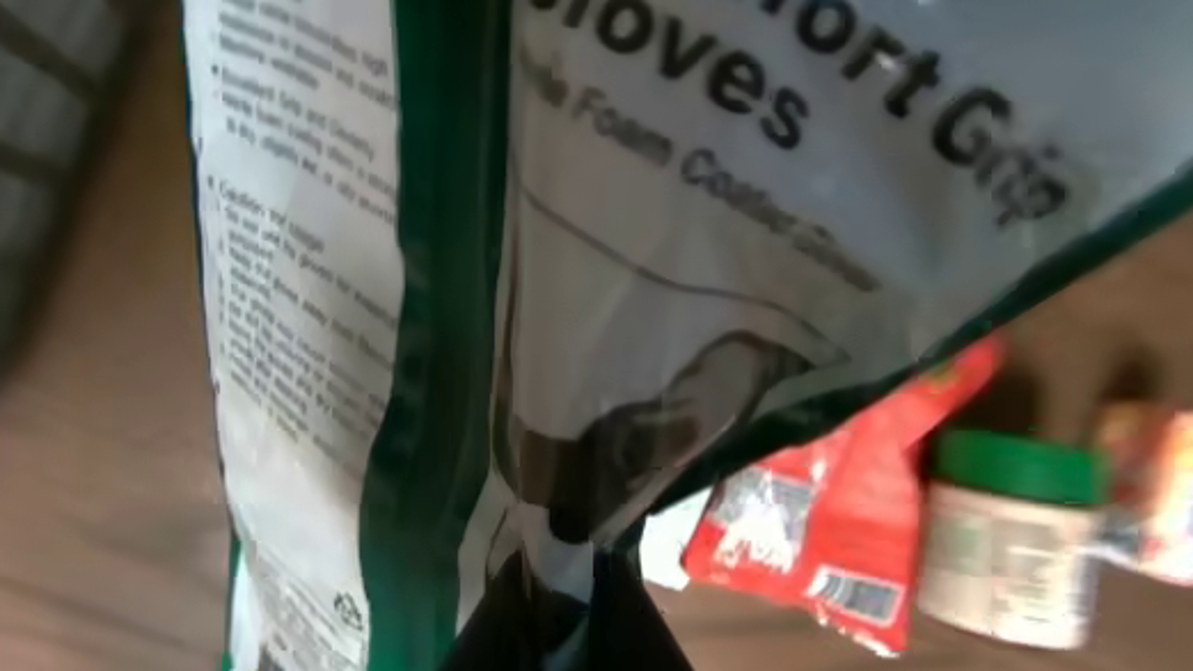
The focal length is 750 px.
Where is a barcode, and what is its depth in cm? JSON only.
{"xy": [864, 596], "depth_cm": 32.3}
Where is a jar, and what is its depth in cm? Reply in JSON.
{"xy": [1017, 493], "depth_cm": 29.8}
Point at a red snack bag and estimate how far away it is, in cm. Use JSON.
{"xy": [809, 532], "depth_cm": 31.9}
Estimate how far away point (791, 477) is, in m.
0.318
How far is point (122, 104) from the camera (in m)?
0.319
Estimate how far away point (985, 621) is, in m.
0.299
